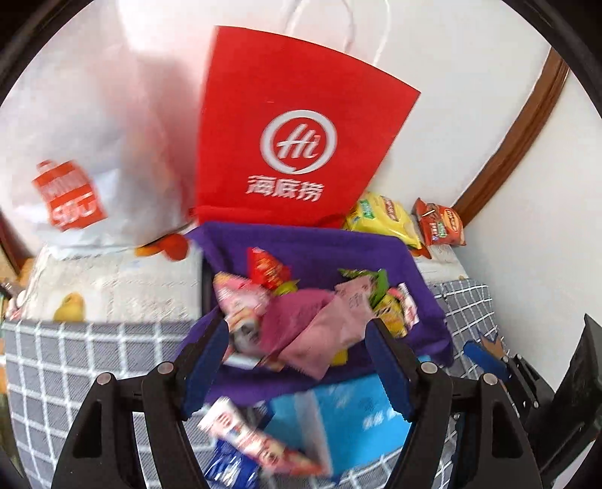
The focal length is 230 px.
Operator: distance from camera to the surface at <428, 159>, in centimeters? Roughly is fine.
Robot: 42 cm
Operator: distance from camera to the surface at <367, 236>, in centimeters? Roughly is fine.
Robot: 36 cm
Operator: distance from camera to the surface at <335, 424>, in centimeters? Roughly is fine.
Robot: 16 cm
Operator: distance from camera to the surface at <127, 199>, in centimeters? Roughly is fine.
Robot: 19 cm
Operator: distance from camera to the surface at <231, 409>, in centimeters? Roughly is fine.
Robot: 17 cm
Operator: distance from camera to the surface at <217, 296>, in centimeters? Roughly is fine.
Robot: 22 cm
